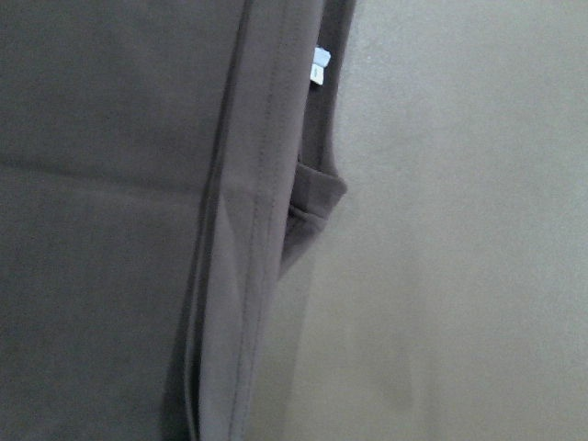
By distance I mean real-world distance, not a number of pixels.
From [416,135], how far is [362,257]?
0.07m

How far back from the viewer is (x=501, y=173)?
21.2 cm

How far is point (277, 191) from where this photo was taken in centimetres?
17.6

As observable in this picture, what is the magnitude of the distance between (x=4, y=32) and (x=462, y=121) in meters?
0.21

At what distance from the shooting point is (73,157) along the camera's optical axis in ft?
0.53

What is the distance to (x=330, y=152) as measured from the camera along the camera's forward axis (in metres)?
0.19

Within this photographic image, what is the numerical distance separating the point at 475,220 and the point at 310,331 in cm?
9.6

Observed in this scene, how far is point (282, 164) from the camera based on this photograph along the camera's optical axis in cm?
17.9

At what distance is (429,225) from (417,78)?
0.247 feet

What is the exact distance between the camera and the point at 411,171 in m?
0.20

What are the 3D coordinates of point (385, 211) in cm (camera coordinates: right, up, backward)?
(4.1, 0.3, -19.1)

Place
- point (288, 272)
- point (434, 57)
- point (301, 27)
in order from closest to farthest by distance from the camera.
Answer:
point (288, 272), point (301, 27), point (434, 57)

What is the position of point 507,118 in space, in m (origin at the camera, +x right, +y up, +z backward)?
(0.110, 0.052, -0.221)

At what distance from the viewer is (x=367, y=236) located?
0.19 metres

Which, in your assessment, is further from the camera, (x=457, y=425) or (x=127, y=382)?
(x=457, y=425)

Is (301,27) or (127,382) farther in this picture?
(301,27)

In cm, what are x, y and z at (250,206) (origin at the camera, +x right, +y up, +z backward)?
(-1.8, 0.5, -17.3)

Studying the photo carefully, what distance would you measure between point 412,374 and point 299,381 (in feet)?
0.16

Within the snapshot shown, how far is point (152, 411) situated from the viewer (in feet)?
0.49

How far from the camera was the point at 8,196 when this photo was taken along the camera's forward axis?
15.4cm

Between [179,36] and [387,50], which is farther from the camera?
[387,50]

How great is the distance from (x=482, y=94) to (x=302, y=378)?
167 mm

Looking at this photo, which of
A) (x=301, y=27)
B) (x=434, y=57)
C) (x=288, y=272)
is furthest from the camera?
(x=434, y=57)
